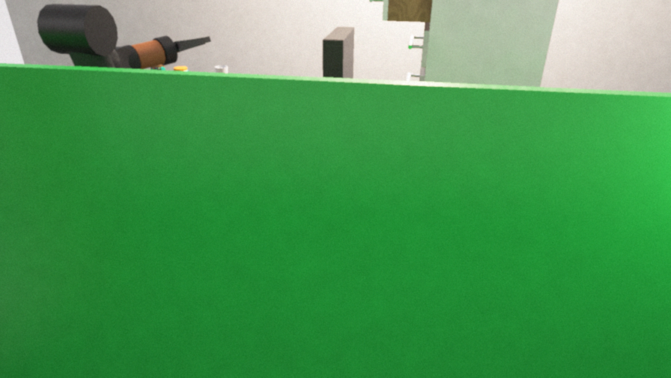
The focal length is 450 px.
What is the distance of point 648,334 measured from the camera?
695 mm

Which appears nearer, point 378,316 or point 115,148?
point 115,148

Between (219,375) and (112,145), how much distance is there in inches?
19.67

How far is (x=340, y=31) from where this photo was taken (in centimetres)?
280.3

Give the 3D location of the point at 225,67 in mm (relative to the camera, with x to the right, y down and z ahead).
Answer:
(-683, -748, 2759)

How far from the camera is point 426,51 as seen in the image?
1.055 m

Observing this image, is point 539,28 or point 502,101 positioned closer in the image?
point 502,101

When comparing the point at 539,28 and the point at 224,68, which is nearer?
the point at 539,28

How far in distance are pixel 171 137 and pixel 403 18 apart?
0.632 metres

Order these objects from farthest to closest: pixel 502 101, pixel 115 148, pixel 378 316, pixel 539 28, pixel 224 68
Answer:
pixel 224 68 > pixel 539 28 > pixel 378 316 > pixel 115 148 > pixel 502 101

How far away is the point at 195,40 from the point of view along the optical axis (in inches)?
50.24

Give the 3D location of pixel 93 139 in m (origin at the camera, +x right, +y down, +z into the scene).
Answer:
(-0.373, -0.076, 0.689)

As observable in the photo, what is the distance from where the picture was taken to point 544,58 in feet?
3.262

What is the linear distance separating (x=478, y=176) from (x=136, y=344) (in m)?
0.733

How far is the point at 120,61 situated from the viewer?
111.9 cm

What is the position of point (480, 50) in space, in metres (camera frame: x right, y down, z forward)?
(0.329, -0.313, 1.011)

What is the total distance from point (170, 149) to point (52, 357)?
2.021 feet

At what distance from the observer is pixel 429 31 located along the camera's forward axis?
3.359ft

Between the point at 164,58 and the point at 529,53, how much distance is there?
0.929 m

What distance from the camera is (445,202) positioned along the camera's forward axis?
2.118ft

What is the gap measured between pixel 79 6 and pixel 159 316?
59.1cm

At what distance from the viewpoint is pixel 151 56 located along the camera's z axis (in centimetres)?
119.0

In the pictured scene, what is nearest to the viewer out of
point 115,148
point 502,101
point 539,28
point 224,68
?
point 502,101
